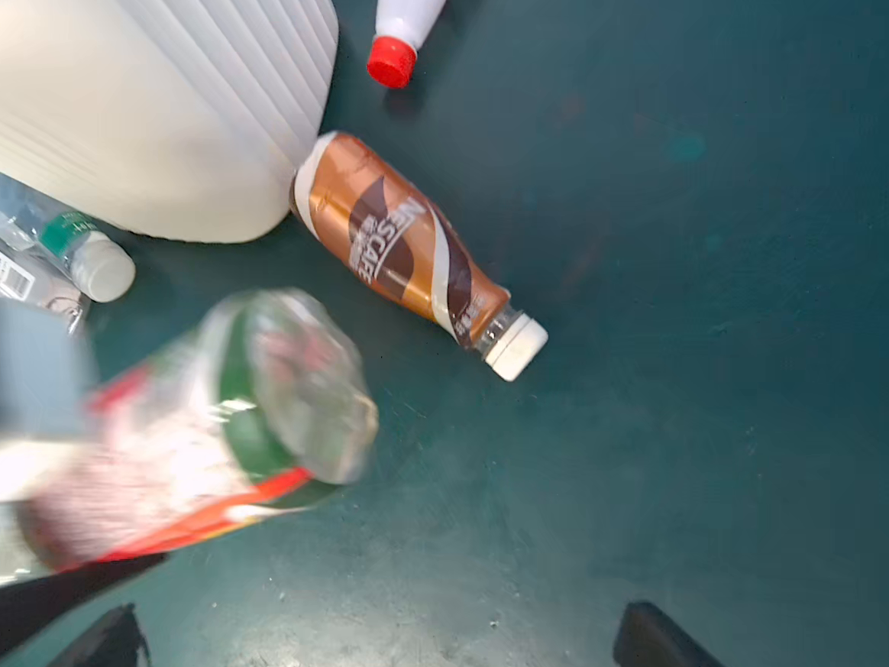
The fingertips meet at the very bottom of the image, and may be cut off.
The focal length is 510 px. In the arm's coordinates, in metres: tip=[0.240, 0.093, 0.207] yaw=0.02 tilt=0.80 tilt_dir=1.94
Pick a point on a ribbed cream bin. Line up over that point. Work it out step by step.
Ribbed cream bin: at (134, 75)
Where the gripper would land: (488, 543)
Gap right in the image ≈ -0.119 m
Gap up in the image ≈ 0.185 m
Image right, in the arm's axes = (cos(yaw), sin(yaw)) = (cos(0.02), sin(0.02)) = (1.000, 0.020)
Image up, in the arm's axes = (-sin(yaw), cos(yaw)) = (-0.020, 1.000)
Move = gap right × image right + gap up × image up = -0.119 × (1.000, 0.020) + 0.185 × (-0.020, 1.000) = (-0.123, 0.183) m
Goal = tip + move = (0.240, 0.093) + (-0.123, 0.183) = (0.117, 0.276) m
Distance to move = √((-0.123)² + 0.183²) = 0.220 m
Lined up already (within 0.02 m)? 0.220 ≥ 0.02, so no
